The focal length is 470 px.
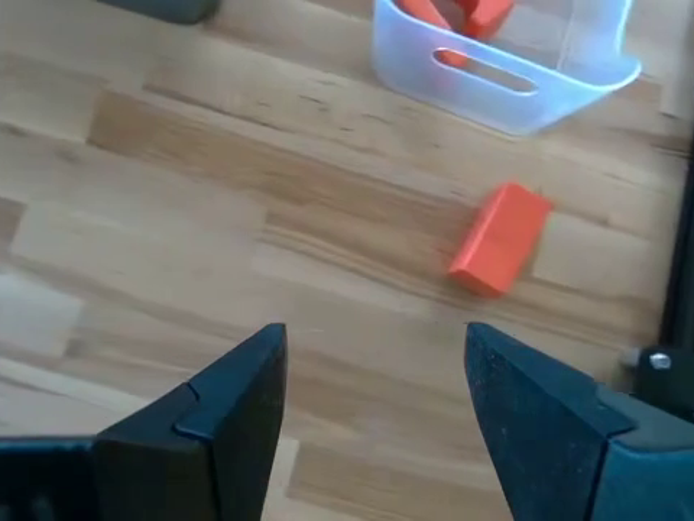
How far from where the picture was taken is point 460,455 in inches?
10.82

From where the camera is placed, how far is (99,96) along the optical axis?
0.919ft

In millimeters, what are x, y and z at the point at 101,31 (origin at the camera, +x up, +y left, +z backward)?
(142, 152, -285)

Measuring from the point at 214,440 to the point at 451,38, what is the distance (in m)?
0.223

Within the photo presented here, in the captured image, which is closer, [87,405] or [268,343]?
[268,343]

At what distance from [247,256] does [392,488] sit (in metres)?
0.158

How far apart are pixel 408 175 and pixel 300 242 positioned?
8.0 centimetres

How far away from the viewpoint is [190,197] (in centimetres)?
27.8

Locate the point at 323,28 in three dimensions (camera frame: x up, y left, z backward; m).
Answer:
(0.149, 0.016, -0.301)

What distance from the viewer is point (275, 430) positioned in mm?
93

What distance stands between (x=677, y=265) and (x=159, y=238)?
0.322 m

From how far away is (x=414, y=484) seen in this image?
27.0cm

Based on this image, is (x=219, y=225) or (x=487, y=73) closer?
(x=487, y=73)

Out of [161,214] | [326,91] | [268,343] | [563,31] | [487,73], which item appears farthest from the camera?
[563,31]

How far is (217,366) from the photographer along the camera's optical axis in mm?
81

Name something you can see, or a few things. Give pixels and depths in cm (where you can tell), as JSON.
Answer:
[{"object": "clear bin", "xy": [502, 65]}, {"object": "red block", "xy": [499, 238], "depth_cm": 26.7}]

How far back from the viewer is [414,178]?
294mm

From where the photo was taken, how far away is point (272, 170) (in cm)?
28.5
